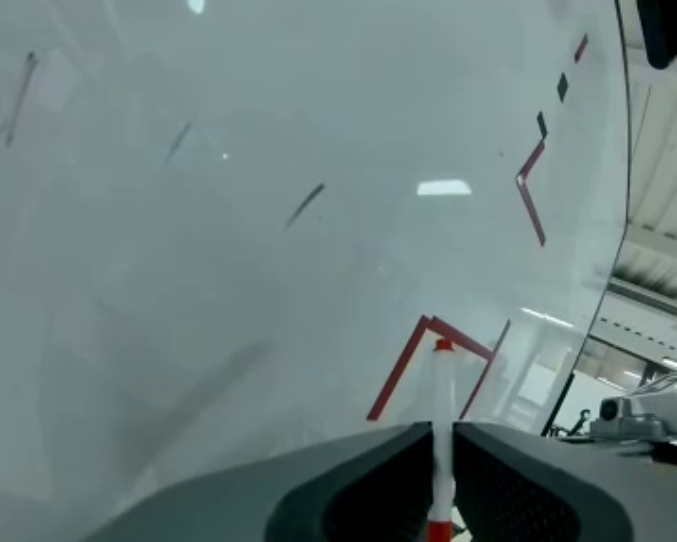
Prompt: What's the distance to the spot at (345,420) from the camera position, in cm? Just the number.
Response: 16.8

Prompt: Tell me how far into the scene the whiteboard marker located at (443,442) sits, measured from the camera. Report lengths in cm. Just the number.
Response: 9.2

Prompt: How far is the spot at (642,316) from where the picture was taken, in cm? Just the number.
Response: 216.3

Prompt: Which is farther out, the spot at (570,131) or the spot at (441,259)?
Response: spot at (570,131)

